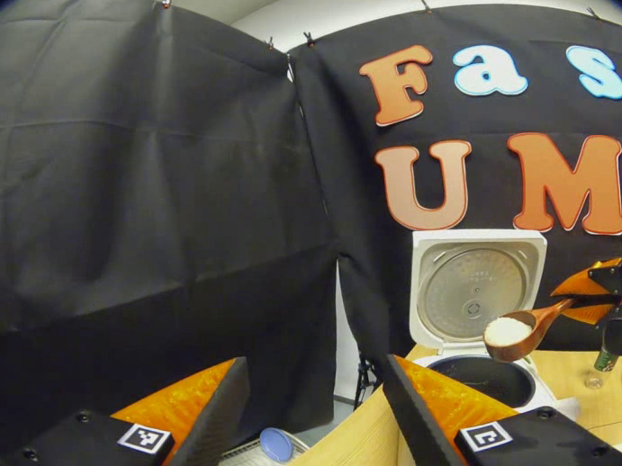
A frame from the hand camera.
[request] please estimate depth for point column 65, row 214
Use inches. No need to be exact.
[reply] About 16 inches from the camera.
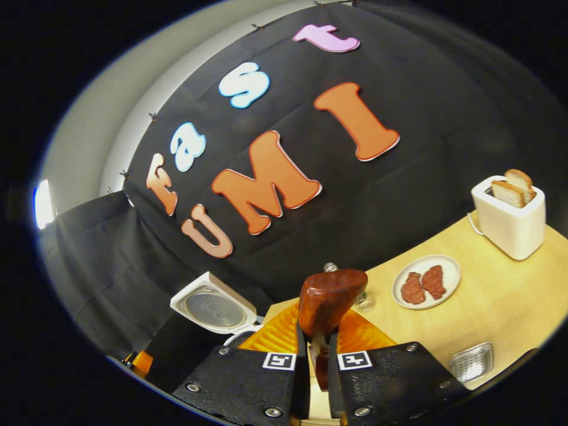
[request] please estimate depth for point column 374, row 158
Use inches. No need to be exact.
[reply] About 20 inches from the camera.
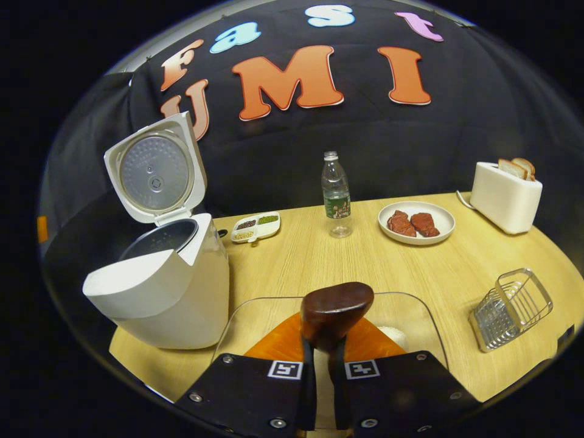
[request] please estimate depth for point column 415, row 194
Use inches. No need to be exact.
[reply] About 24 inches from the camera.
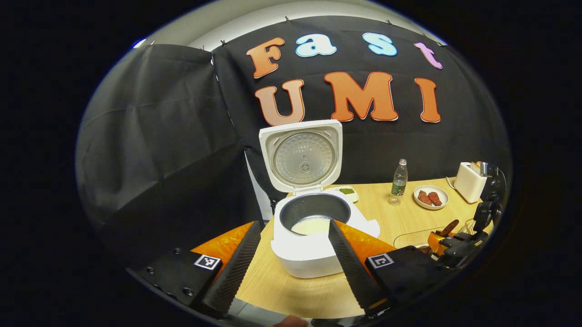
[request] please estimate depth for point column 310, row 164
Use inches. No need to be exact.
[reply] About 19 inches from the camera.
